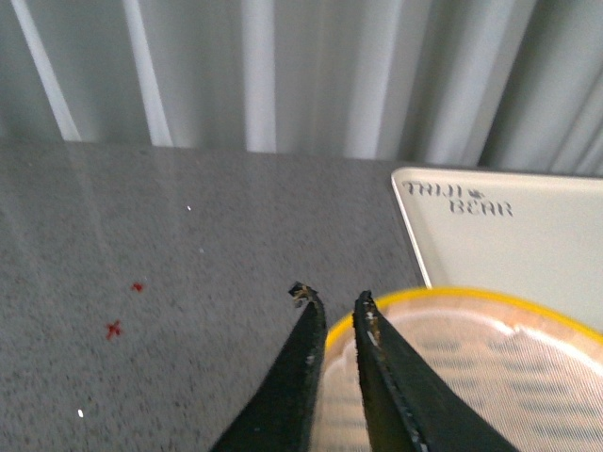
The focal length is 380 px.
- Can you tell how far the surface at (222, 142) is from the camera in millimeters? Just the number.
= 585
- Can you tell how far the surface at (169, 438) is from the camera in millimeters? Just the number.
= 225
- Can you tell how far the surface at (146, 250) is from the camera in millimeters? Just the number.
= 380
